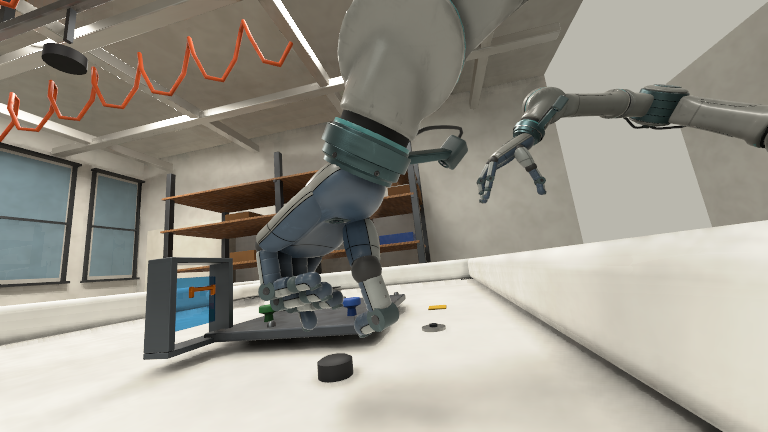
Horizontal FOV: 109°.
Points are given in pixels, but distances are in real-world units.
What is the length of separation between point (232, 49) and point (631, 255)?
215.40 inches

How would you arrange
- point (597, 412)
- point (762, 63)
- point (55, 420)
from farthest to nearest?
point (762, 63)
point (55, 420)
point (597, 412)

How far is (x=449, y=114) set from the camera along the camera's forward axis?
600.3cm

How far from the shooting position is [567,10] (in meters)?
4.227

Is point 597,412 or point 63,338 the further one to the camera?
point 63,338

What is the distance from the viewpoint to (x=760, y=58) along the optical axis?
4.321m

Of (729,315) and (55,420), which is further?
(55,420)

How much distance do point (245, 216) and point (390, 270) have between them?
4.054 metres

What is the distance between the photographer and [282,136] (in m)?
6.836

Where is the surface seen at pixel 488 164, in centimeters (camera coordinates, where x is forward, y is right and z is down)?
(61.8, 23.2, -11.4)

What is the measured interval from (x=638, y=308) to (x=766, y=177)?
733.4 centimetres

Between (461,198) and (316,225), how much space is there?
5707 millimetres

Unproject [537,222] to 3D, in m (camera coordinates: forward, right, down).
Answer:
(5.288, 2.919, 0.124)

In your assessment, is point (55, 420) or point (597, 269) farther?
point (55, 420)

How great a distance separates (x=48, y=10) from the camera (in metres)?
2.302

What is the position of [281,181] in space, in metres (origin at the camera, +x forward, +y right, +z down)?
(4.616, -1.702, -0.573)

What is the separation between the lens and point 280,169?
463.7cm

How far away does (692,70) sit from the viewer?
5422 mm

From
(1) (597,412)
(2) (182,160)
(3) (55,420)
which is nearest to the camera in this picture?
(1) (597,412)

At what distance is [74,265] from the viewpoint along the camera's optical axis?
5.940 metres

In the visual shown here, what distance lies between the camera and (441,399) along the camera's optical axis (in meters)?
0.260

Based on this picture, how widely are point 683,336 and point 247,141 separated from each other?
7069 millimetres

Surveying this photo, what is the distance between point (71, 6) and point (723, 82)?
29.358ft
